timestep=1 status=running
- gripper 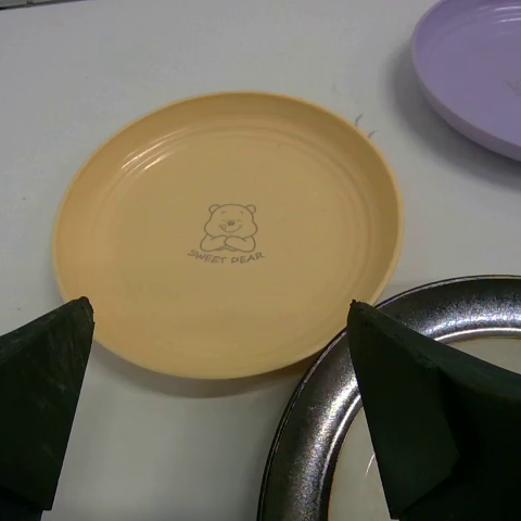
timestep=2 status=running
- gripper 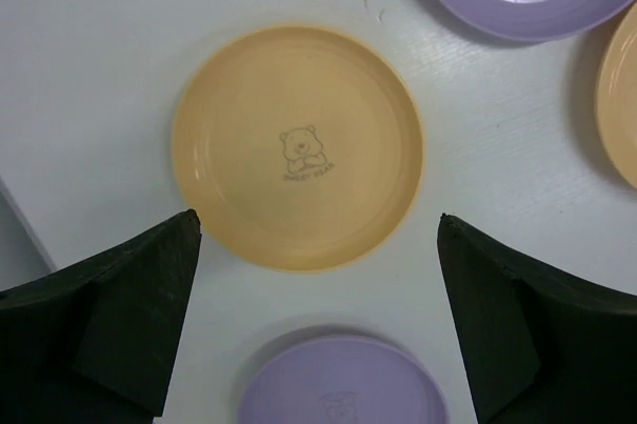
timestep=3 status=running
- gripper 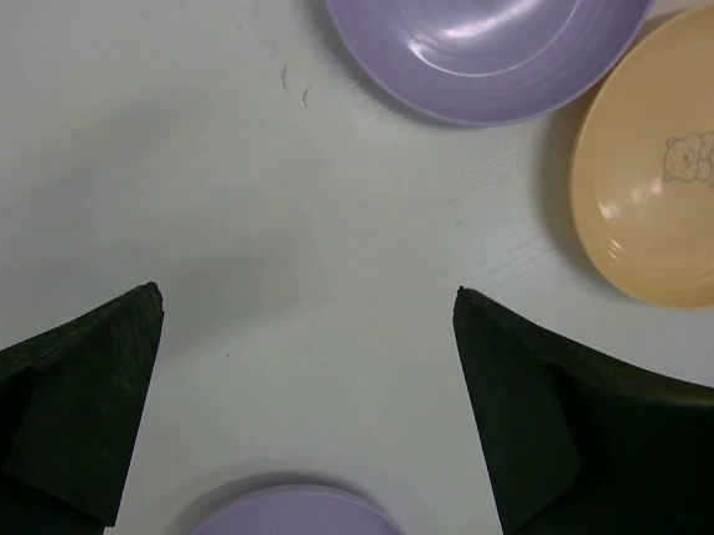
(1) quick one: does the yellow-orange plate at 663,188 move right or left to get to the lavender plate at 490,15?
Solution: left
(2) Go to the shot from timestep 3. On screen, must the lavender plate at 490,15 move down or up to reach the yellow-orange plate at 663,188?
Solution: down
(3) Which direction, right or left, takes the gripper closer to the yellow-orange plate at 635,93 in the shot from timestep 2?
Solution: right
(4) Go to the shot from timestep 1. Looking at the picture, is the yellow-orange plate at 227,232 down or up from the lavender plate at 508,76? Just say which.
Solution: down
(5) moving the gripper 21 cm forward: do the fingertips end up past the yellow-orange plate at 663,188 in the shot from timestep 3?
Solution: yes
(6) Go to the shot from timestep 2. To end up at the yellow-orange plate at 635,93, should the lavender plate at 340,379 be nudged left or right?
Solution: right
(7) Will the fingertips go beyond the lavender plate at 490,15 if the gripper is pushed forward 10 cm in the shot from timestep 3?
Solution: no
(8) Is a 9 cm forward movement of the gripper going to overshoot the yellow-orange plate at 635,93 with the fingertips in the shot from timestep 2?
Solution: no
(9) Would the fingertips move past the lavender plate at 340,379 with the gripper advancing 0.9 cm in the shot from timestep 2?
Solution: no
